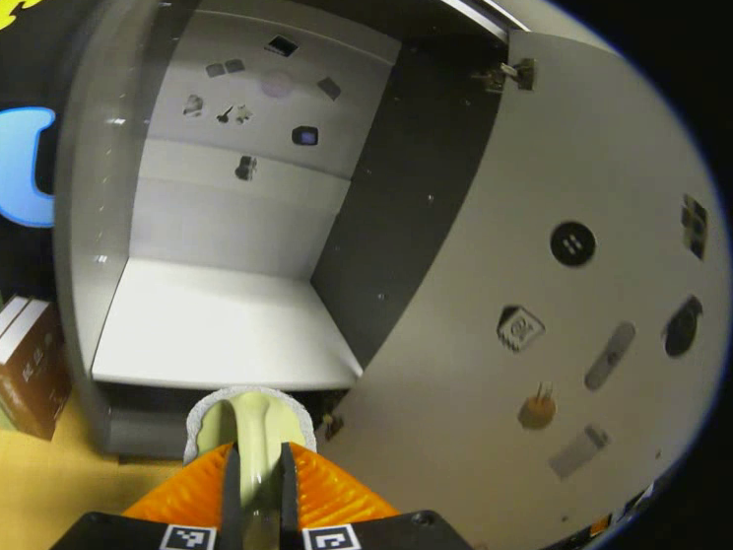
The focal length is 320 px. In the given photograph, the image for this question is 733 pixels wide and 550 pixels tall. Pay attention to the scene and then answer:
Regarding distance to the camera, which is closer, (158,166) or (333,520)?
(333,520)

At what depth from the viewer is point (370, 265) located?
1.573 feet

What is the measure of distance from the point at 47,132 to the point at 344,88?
604 mm

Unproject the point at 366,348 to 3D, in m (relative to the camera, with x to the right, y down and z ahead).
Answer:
(0.003, 0.119, 0.449)

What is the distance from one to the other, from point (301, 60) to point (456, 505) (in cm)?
71.5

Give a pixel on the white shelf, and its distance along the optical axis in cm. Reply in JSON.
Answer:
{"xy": [222, 329], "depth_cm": 39.6}

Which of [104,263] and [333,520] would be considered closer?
[333,520]

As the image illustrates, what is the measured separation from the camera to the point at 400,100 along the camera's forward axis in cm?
45.5

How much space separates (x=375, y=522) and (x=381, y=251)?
1.360ft

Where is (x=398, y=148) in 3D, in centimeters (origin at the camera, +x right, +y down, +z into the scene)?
(6.3, -21.8, 45.5)

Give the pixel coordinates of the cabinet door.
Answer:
[566,334]

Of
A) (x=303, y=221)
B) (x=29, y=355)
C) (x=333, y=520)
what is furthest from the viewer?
(x=303, y=221)

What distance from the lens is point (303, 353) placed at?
16.80 inches

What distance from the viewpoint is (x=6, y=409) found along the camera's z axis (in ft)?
0.652

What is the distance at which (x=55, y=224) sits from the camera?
0.497 feet

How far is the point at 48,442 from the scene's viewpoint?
259mm

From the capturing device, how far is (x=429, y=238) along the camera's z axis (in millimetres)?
385

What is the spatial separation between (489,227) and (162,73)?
0.481m

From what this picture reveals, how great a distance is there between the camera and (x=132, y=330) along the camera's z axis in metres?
0.306
